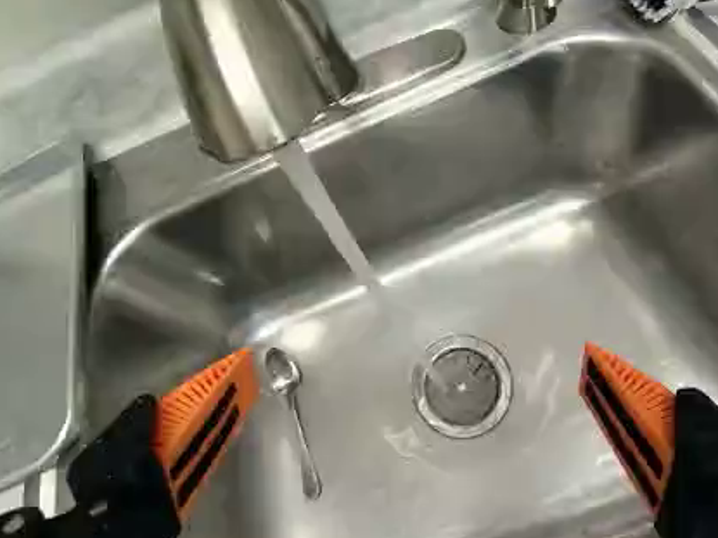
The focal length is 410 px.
Looking through the camera, the spot at pixel (x=566, y=329) is about 42.7 centimeters away.
In this image, the depth of the spot at pixel (x=717, y=464) is roughly 9.7 centimeters.
The range from the camera to the spot at pixel (x=397, y=275) is 50.9 centimeters.
The spot at pixel (x=376, y=45) lies at roughly 40.2 centimeters from the camera.
Looking through the camera, the spot at pixel (x=423, y=106) is about 36.4 centimeters away.
